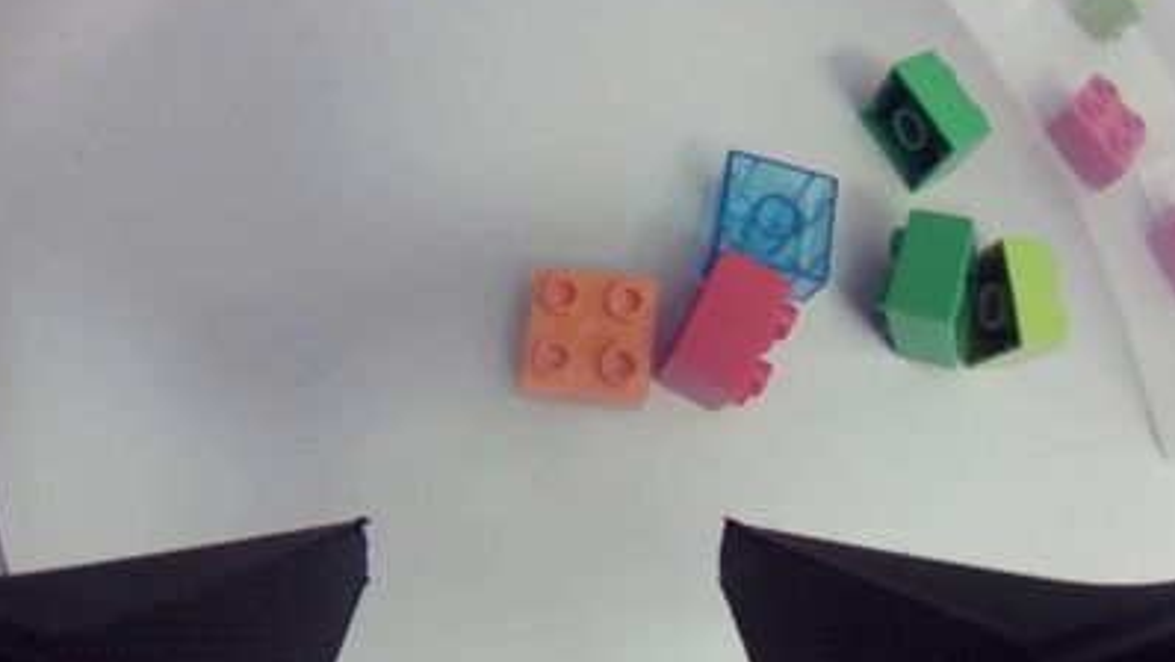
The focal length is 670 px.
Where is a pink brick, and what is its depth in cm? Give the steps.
Pixel: (739, 320)
Opposite edges: (691, 314), (766, 350)
Size in pixels = sqrt((766 - 691)^2 + (350 - 314)^2) = 83 px
Actual size ≈ 2.0 cm
Distance from the camera = focal length * actual size / size in pixels = 670 * 2.0 / 83 = 16.1 cm
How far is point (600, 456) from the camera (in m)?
0.18
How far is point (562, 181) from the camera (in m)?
0.19
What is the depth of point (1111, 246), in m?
0.18
